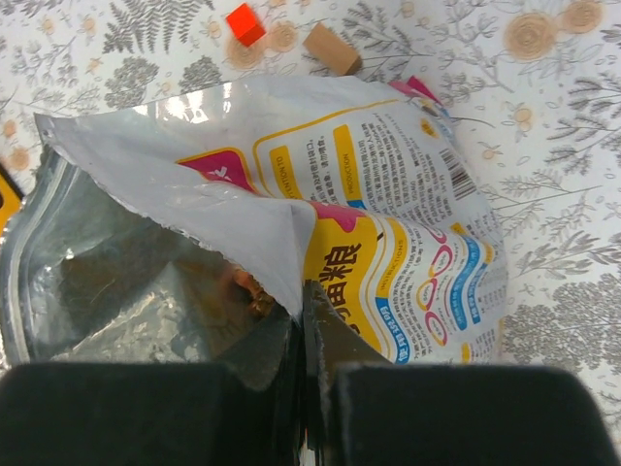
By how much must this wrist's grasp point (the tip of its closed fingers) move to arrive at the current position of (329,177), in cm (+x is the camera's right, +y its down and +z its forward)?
(1.1, -4.4, 3.6)

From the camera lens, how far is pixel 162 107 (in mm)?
167

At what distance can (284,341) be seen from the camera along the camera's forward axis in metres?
0.091

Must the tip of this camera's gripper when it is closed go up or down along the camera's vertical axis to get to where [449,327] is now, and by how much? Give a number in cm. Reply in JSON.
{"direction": "down", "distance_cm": 2.8}

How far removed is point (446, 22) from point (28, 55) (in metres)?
0.473

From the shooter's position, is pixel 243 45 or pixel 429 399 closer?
pixel 429 399

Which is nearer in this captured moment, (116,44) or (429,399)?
(429,399)

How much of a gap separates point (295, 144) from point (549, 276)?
0.990ft

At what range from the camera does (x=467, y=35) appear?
0.372 m

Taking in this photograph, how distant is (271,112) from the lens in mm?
179

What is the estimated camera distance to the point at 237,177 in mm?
169

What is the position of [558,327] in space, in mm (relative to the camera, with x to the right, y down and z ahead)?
(222, 85, 374)

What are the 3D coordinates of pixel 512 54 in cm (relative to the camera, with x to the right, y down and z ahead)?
(17.5, -15.4, 36.5)

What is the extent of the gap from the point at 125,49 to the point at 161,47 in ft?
0.150

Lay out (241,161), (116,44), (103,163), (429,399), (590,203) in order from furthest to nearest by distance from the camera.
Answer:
(116,44) → (590,203) → (241,161) → (103,163) → (429,399)

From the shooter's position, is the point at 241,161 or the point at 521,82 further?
the point at 521,82

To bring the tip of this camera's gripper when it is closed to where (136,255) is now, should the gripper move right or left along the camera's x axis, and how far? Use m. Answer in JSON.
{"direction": "left", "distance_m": 0.064}

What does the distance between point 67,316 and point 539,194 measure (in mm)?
368

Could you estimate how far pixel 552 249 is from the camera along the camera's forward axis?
1.216 ft

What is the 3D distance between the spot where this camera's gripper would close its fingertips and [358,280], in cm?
2.7

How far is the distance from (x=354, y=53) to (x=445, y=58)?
0.083 metres

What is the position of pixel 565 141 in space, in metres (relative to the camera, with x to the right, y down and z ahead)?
(0.218, -0.079, 0.361)

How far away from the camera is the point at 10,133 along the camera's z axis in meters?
0.510

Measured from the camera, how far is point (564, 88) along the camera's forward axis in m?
0.357

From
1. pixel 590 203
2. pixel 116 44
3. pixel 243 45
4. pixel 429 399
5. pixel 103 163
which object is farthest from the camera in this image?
pixel 116 44

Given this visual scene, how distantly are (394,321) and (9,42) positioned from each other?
0.575 metres

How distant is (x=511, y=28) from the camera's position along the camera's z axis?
0.363 metres
